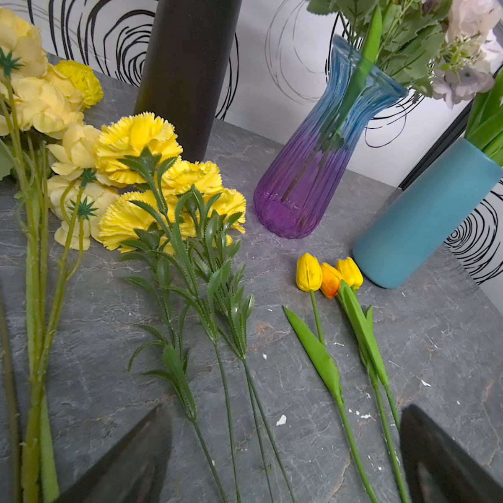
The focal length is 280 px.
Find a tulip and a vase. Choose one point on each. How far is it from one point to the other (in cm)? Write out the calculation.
Tulip: at (347, 268), depth ~ 39.3 cm
Vase: at (296, 185), depth ~ 36.7 cm
Gap across the image ~ 12.4 cm
Depth gap = 39.3 - 36.7 = 2.6 cm
Straight-line distance = sqrt(gap across the image**2 + depth gap**2) = sqrt(12.4**2 + 2.6**2) = 12.7 cm
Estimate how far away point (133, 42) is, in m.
0.472
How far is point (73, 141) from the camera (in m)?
0.239
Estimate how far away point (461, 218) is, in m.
0.379
